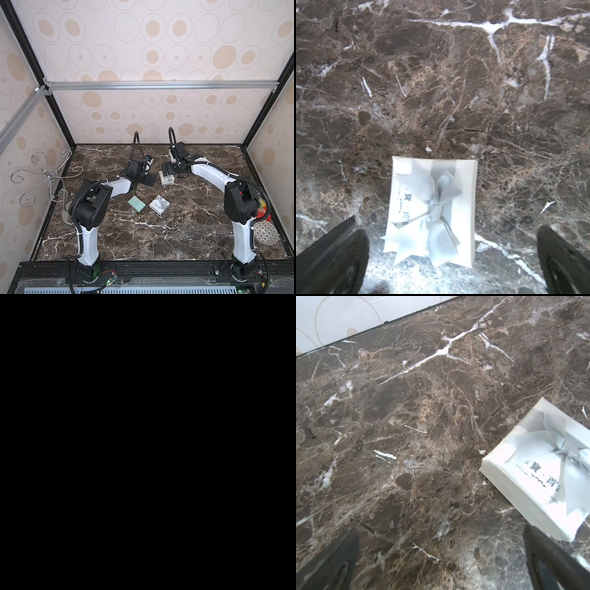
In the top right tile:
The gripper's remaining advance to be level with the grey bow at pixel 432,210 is 4.4 centimetres.
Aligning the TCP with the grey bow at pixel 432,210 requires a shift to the left.
